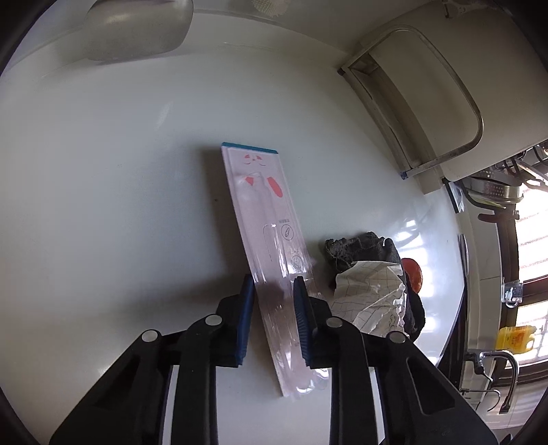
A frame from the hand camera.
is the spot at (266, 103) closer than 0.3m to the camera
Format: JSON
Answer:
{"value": true}
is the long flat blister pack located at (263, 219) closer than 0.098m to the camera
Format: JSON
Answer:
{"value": false}
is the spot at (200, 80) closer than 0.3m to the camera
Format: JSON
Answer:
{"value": true}
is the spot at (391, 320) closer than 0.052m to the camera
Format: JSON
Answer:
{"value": false}
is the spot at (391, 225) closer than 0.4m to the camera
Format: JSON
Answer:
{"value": true}
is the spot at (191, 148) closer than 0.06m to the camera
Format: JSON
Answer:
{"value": false}
